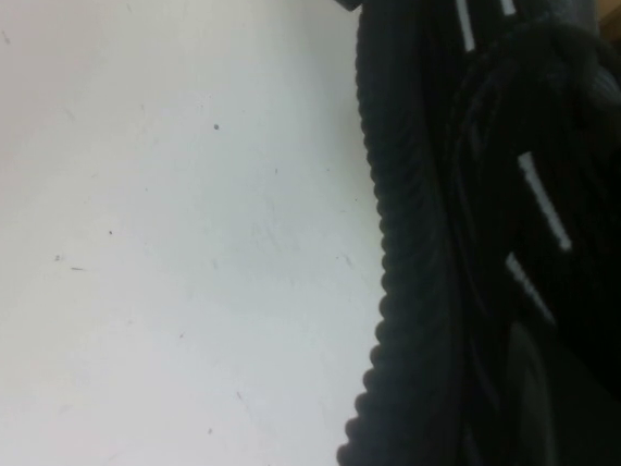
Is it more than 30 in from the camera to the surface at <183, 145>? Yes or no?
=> No.
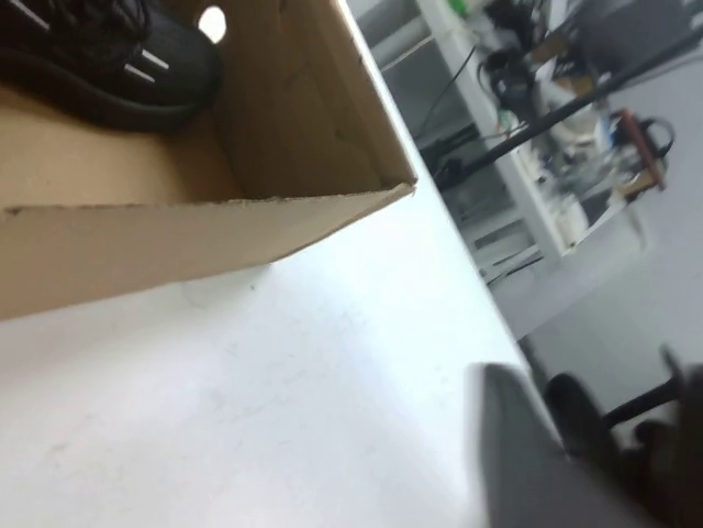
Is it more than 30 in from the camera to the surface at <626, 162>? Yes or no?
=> Yes.
